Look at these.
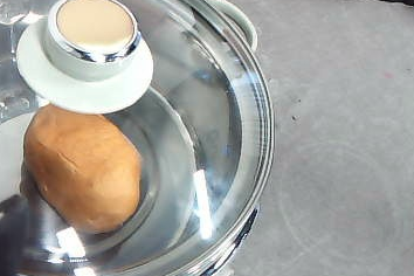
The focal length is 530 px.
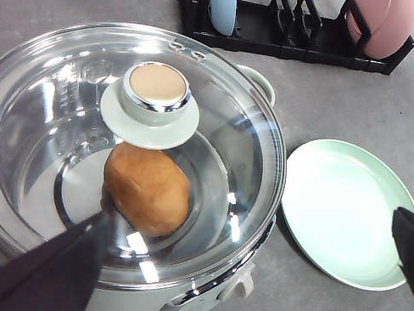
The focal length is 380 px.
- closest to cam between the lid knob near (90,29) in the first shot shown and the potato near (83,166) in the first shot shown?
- the lid knob
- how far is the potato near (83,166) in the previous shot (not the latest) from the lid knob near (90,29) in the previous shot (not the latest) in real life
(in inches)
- roughly 3.9 inches
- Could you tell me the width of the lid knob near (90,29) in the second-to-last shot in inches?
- roughly 2.4 inches
